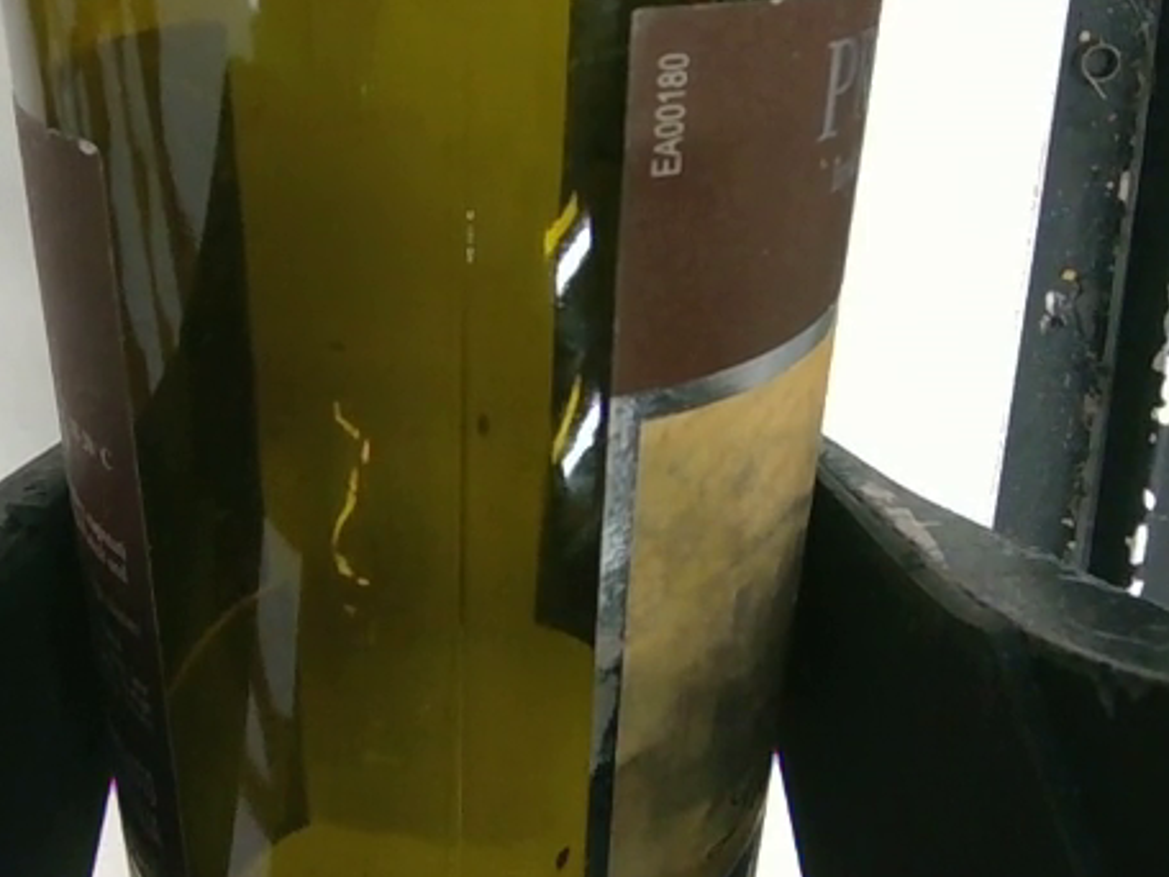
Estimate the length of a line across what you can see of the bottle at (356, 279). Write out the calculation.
Actual span ~ 6.1 cm
Edge pixels: (42, 279), (839, 279)
Span in pixels = 839 - 42 = 797 px
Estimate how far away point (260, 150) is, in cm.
7.2
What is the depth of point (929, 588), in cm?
8.5
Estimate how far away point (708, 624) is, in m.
0.087
